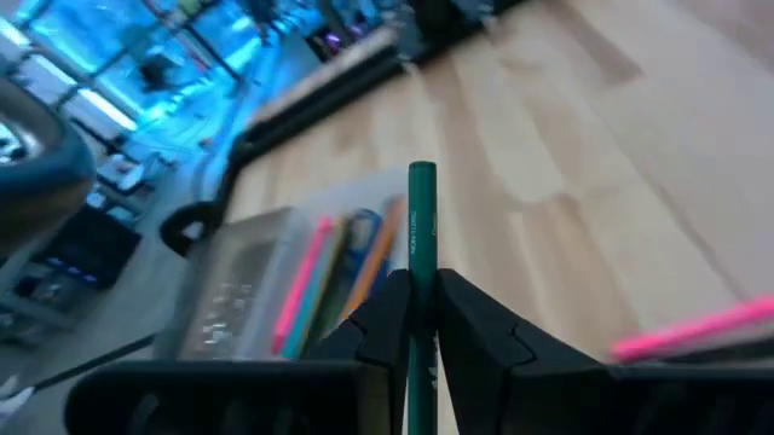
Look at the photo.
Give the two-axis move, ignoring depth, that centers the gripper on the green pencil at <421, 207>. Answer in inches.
Left 0.1 in, up 1.0 in
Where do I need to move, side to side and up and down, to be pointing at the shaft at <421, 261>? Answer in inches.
Left 0.1 in, up 0.5 in
